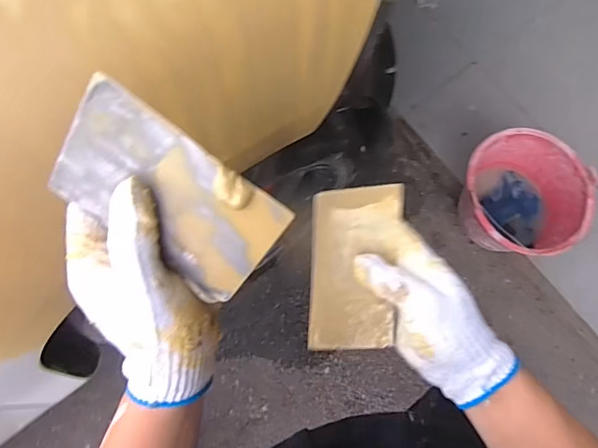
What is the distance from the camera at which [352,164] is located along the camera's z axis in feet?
3.370

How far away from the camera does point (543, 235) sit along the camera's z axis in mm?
1242

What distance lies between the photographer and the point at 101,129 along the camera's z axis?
0.268 meters

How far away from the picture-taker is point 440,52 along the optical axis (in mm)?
1479

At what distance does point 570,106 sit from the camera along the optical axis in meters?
1.482

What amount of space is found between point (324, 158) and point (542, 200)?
737 mm

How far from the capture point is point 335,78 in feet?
1.925

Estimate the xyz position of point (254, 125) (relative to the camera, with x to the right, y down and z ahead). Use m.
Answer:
(-0.053, -0.116, 0.546)

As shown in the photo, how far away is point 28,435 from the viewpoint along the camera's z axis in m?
1.254

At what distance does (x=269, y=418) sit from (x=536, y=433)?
0.992m

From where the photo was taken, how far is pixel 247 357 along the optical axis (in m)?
1.269

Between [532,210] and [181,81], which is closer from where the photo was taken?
[181,81]

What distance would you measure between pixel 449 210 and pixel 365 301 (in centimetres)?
104.1

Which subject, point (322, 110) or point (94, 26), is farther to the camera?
point (322, 110)

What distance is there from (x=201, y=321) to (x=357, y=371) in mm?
1037

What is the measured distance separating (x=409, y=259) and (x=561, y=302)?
110.0 centimetres

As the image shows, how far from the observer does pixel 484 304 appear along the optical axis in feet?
4.203

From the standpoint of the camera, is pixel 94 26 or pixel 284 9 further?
pixel 284 9

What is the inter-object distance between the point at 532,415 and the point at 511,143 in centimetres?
100.1

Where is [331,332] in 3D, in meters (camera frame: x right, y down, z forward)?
(0.027, 0.090, 0.386)

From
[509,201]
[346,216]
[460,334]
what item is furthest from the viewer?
[509,201]

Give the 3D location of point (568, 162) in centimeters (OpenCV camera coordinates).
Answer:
(66.2, -15.2, 113.7)

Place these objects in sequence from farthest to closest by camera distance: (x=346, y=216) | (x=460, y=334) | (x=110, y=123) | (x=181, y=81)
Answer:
1. (x=181, y=81)
2. (x=346, y=216)
3. (x=460, y=334)
4. (x=110, y=123)
